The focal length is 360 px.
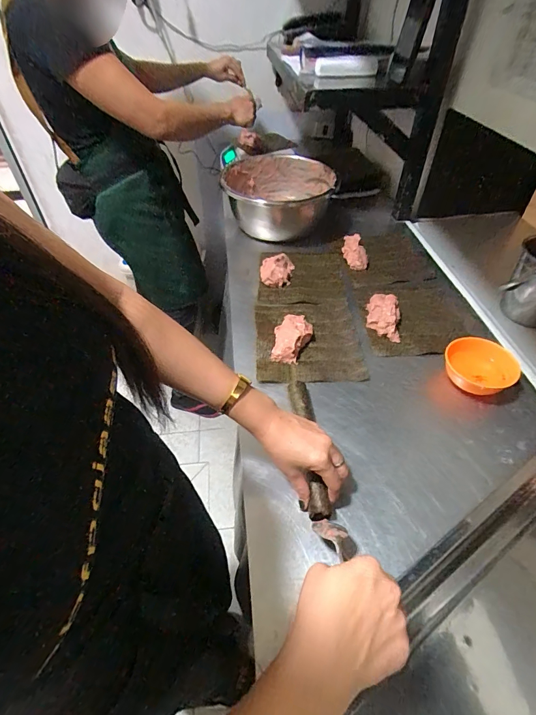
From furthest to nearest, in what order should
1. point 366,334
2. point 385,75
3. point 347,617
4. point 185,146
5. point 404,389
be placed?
point 185,146
point 385,75
point 366,334
point 404,389
point 347,617

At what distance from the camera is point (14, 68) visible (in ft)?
2.764

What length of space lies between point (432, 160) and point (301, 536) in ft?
3.053

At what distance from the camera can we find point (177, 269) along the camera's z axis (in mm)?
1201

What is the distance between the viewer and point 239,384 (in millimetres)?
425

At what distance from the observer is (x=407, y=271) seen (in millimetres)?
834

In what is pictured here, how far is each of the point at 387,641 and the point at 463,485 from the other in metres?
0.290

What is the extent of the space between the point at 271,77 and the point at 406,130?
2.804 ft

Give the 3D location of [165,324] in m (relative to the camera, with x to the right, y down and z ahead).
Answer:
(-0.112, -0.036, 0.398)

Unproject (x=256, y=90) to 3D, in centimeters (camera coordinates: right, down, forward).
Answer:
(-4.8, -112.6, 153.0)

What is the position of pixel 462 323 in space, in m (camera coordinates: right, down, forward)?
(0.381, -0.067, 0.710)

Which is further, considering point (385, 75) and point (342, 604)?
point (385, 75)

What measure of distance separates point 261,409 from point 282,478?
121 millimetres

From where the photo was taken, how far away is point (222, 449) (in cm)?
144.5

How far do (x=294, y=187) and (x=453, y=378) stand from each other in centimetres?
73.0

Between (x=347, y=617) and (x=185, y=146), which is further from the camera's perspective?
(x=185, y=146)

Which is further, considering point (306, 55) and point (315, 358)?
point (306, 55)

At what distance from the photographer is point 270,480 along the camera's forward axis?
0.494 m

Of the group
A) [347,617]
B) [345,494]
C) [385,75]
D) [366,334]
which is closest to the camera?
[347,617]

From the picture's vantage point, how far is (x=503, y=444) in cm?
52.7

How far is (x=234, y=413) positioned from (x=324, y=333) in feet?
1.091

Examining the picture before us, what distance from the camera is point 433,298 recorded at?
77.4cm

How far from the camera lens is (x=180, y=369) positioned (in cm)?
40.3
